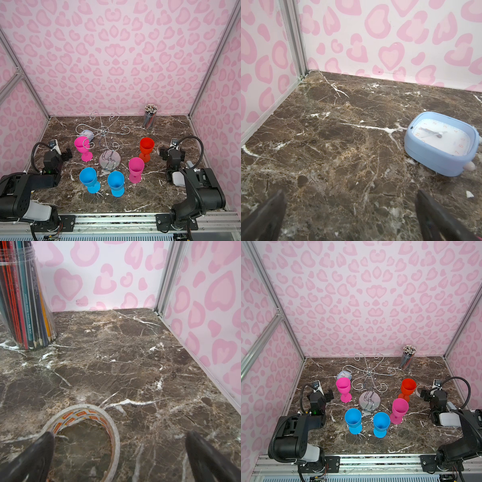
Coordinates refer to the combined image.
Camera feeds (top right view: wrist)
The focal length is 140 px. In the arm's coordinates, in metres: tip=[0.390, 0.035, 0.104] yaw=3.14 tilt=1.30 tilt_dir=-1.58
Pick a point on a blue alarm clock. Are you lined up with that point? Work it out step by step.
Blue alarm clock: at (441, 143)
Going straight down, the gripper lands at: (346, 231)
Error right in the image ≈ 0.143 m
Error up in the image ≈ 0.092 m
Image right, in the arm's axes = (cos(yaw), sin(yaw)) = (cos(3.14), sin(3.14)) = (-1.000, 0.002)
Image up, in the arm's axes = (-sin(yaw), cos(yaw)) = (-0.002, -1.000)
Move = error right × image right + error up × image up = 0.143 × (-1.000, 0.002) + 0.092 × (-0.002, -1.000) = (-0.143, -0.092) m
Goal = tip + move = (0.390, 0.035) + (-0.143, -0.092) = (0.247, -0.057) m
Length of the move = √((-0.143)² + (-0.092)²) = 0.170 m
Lined up (within 0.02 m)? 0.170 ≥ 0.02, so no
